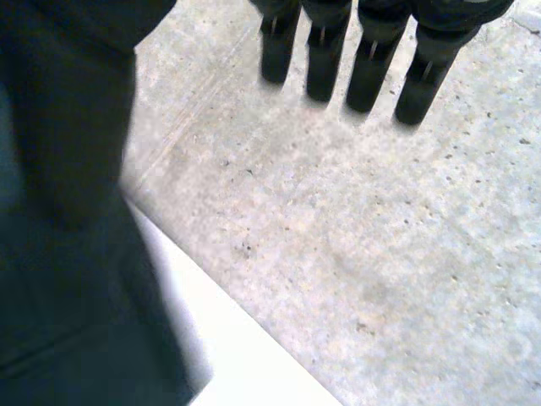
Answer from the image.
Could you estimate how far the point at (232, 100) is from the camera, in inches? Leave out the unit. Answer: 20.7
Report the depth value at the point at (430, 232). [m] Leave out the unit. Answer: 0.466
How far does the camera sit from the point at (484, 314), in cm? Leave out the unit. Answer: 45.1
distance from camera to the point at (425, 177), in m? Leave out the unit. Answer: 0.468
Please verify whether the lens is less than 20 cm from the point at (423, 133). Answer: no
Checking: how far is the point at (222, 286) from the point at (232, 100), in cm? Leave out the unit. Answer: 29.3
